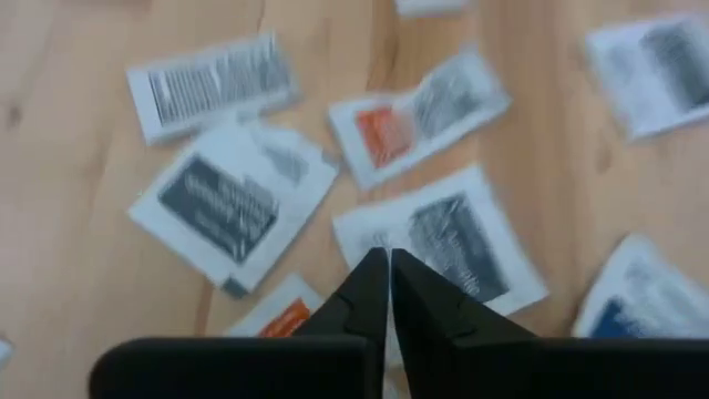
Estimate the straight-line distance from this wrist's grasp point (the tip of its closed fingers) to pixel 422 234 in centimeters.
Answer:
2.0

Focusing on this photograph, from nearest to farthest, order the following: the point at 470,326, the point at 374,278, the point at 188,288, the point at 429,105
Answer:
1. the point at 470,326
2. the point at 374,278
3. the point at 188,288
4. the point at 429,105

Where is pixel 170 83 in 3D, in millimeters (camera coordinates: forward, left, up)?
(131, 68, 43)

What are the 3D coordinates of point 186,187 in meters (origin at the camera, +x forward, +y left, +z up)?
(0.121, 0.057, 0.004)

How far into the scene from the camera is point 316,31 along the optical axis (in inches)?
5.59

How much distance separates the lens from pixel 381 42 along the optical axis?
14.3cm

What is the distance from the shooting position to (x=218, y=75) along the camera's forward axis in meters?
0.133

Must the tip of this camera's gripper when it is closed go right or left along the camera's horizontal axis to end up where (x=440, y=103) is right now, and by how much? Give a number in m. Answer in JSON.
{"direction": "right", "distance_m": 0.022}

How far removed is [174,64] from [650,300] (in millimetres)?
189

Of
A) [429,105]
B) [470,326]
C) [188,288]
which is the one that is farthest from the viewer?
[429,105]

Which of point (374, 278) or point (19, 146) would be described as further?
point (19, 146)

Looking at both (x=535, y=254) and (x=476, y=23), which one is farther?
(x=476, y=23)

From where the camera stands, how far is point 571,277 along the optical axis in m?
0.123

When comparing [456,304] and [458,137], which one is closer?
[456,304]

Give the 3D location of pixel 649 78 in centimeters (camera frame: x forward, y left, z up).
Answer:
(14.8, -12.3, 5.1)

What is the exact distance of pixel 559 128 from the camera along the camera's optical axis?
0.456ft

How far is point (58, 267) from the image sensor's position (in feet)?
0.366

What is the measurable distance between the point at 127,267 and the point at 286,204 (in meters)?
0.053

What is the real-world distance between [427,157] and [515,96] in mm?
46

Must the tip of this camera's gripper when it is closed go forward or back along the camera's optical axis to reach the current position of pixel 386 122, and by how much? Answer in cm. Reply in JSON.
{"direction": "forward", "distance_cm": 2.3}

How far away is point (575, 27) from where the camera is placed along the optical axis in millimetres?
153

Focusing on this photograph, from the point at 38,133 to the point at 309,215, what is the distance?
0.321ft

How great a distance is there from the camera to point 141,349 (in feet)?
0.114

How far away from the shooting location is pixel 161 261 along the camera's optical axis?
114 mm

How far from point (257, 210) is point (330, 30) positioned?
0.255 feet

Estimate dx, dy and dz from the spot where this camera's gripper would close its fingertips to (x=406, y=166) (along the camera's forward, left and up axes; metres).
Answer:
(0.020, -0.008, 0.031)

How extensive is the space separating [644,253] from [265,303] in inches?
5.22
